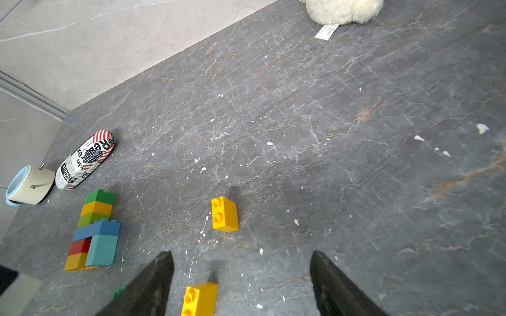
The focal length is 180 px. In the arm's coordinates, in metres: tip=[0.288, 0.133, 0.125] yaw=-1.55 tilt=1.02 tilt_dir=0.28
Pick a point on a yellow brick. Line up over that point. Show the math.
Yellow brick: at (199, 304)
Going straight down, the gripper lands at: (286, 261)
Error right in the image ≈ -0.084 m
Error up in the image ≈ -0.035 m
Image right, in the arm's axes = (cos(yaw), sin(yaw)) = (cos(-1.55), sin(-1.55)) = (0.021, -1.000)
Image up, in the arm's axes = (-sin(yaw), cos(yaw)) = (1.000, 0.021)
Move = error right · image right + error up · image up = -0.084 · (0.021, -1.000) + (-0.035) · (1.000, 0.021) = (-0.037, 0.083) m
Goal = tip + move = (0.288, 0.133) + (-0.037, 0.083) = (0.251, 0.216) m
Length of the move = √((-0.037)² + 0.083²) = 0.091 m
Lined up before moving (within 0.02 m)? 0.091 ≥ 0.02, so no
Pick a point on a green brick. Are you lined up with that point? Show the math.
Green brick: at (99, 195)
Going straight down, the gripper lands at: (286, 261)
Error right in the image ≈ -0.314 m
Error up in the image ≈ 0.094 m
Image right, in the arm's axes = (cos(yaw), sin(yaw)) = (cos(-1.55), sin(-1.55)) = (0.021, -1.000)
Image up, in the arm's axes = (-sin(yaw), cos(yaw)) = (1.000, 0.021)
Move = error right · image right + error up · image up = -0.314 · (0.021, -1.000) + 0.094 · (1.000, 0.021) = (0.087, 0.316) m
Goal = tip + move = (0.288, 0.133) + (0.087, 0.316) = (0.375, 0.449) m
Length of the move = √(0.087² + 0.316²) = 0.328 m
Lined up (within 0.02 m)? 0.328 ≥ 0.02, so no
